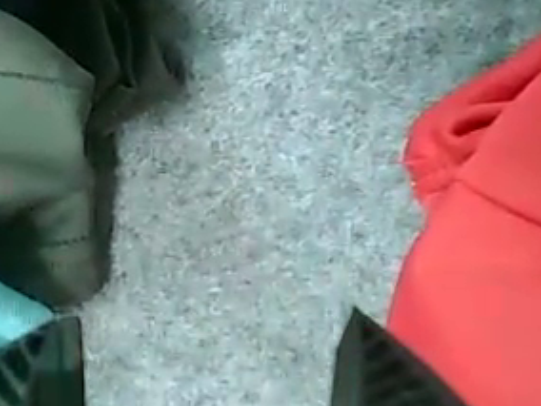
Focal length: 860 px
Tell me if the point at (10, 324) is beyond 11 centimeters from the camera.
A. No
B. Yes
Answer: B
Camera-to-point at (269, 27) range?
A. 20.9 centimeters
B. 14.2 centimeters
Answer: A
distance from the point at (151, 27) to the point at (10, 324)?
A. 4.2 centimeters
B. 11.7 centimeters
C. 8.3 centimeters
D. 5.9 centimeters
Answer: C
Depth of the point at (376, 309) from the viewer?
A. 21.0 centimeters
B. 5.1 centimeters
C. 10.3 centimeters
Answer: A
